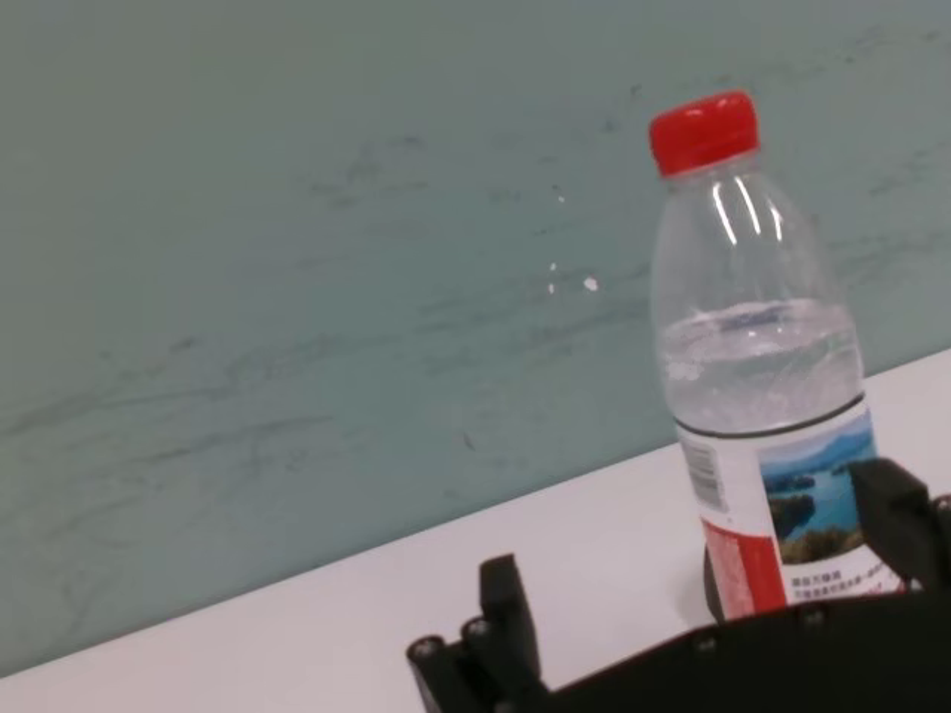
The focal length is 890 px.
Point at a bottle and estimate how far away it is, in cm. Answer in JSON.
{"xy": [758, 364], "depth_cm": 27.5}
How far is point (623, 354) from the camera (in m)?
0.594
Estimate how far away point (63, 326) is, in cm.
51.6
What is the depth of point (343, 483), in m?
0.571
